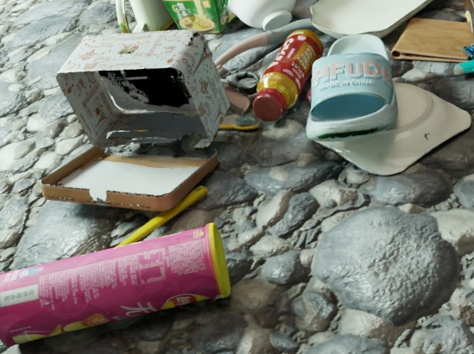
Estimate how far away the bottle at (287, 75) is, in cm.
108.1
